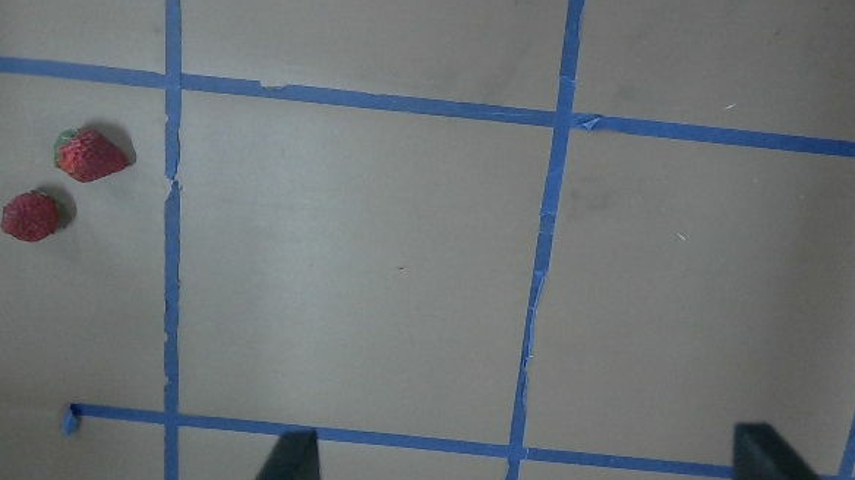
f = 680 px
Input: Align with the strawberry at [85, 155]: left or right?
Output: left
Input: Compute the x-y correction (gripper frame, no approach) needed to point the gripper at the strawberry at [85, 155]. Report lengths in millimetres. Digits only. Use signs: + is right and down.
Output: [-244, -57]
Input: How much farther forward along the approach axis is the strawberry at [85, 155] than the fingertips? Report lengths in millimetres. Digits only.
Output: 249
